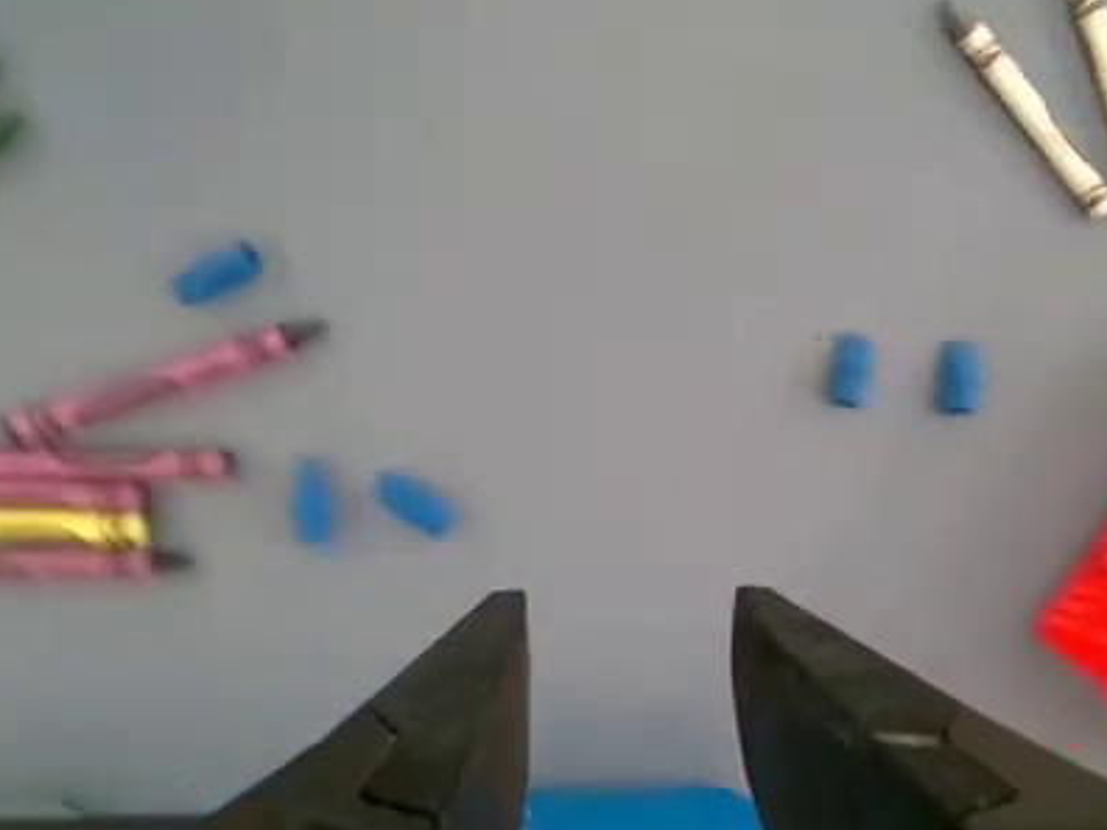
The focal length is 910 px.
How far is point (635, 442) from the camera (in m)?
0.288
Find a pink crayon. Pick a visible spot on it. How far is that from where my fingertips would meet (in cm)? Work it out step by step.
Where the fingertips would meet: at (644, 637), depth: about 10.9 cm
Pink crayon: at (239, 356), depth: about 25.6 cm
Ahead = object depth - fingertip depth = 25.6 - 10.9 = 14.7 cm
Right of the fingertips: about -10.1 cm
Down from the fingertips: about -5.4 cm
Distance = sqrt(ahead^2 + right^2 + down^2) = sqrt(14.7^2 + (-10.1)^2 + (-5.4)^2) = 18.6 cm
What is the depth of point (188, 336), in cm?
26.0
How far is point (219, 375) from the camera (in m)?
0.259
